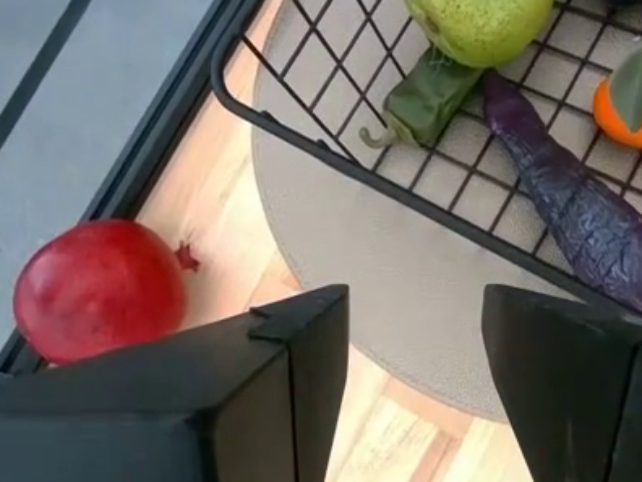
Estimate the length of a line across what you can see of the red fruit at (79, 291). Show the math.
Physical size ≈ 9.7 cm
Edge pixels: (13, 309), (195, 261)
Size in pixels = sqrt((195 - 13)^2 + (309 - 261)^2) = 188 px
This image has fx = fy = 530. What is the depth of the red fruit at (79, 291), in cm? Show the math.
Depth = focal length * physical size / size in pixels = 530 * 9.7 / 188 = 27.3 cm
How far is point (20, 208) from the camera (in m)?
1.37
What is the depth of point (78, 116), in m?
1.43
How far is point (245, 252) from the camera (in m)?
0.32
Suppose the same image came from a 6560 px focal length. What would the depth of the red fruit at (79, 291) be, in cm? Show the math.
Depth = focal length * physical size / size in pixels = 6560 * 9.7 / 188 = 338.5 cm
